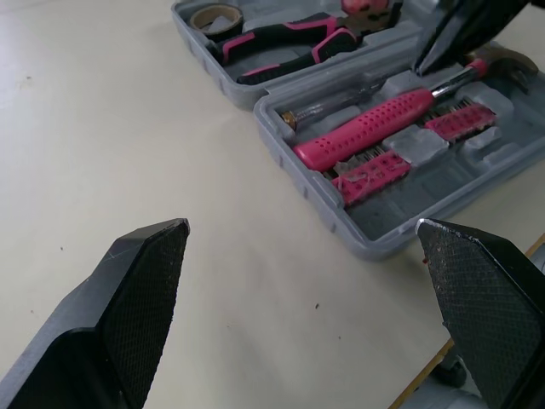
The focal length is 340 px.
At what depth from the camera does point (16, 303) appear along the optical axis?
16.1 cm

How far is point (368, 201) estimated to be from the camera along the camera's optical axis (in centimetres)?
18.7

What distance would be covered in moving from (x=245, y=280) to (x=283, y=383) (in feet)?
0.163

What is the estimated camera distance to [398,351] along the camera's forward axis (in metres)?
0.151

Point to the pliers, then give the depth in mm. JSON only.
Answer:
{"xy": [271, 36], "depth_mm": 248}

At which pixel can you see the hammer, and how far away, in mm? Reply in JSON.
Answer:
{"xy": [367, 128], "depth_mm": 199}

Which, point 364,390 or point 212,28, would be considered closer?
point 364,390

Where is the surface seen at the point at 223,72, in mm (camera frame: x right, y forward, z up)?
(-34, 219, 87)

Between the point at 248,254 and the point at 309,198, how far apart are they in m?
0.045

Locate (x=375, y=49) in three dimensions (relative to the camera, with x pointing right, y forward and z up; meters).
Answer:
(0.072, 0.240, 0.112)

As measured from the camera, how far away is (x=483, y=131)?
21.0 cm

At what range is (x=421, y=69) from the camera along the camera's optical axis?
0.735 feet

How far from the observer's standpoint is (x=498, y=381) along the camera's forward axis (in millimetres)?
67

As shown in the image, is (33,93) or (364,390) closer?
(364,390)

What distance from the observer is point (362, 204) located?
186 mm

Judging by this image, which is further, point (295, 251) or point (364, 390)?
point (295, 251)

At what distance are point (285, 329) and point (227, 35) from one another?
0.695 feet

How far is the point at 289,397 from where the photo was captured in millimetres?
140

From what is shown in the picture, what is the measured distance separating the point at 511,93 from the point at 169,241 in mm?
264
